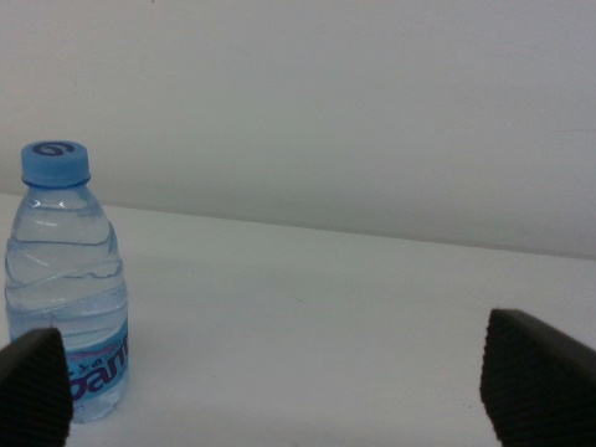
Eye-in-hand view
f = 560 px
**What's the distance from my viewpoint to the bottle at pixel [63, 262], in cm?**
about 29 centimetres

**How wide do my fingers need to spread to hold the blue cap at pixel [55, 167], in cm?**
about 3 centimetres

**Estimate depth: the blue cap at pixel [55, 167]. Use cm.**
about 27 centimetres

